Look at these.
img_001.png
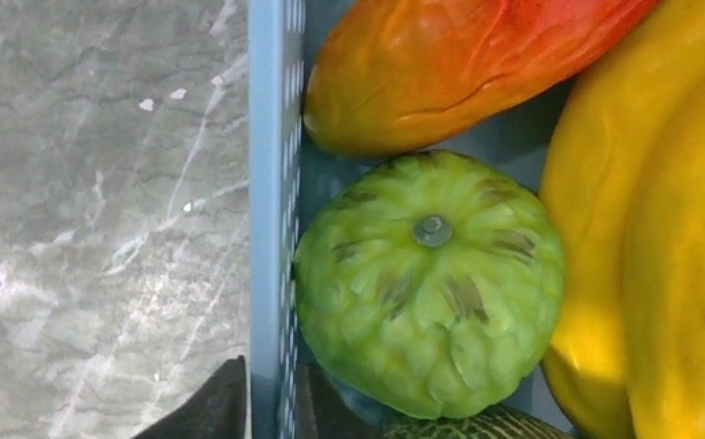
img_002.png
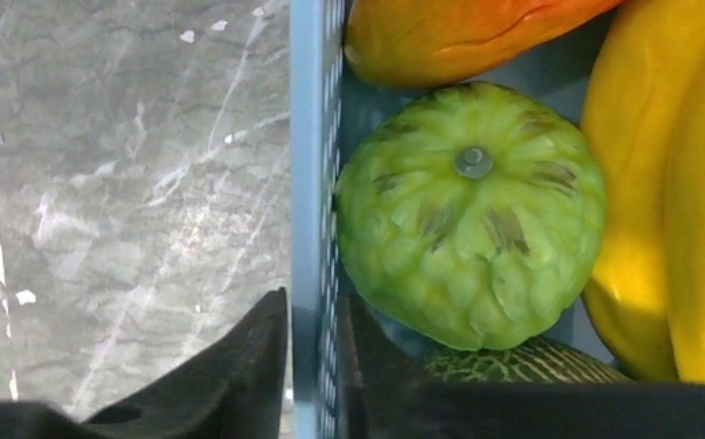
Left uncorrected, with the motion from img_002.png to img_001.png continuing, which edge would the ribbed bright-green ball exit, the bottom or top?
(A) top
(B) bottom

B

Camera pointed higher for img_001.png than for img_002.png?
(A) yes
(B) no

A

